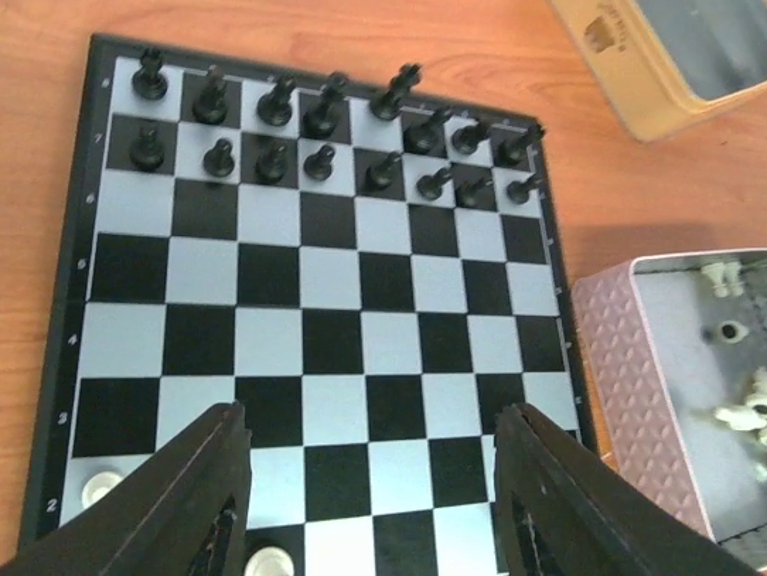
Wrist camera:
Q: how far ahead of the gripper tips is the board located at (x=372, y=321) along its axis
Reply in plain English.
A: 16.8 cm forward.
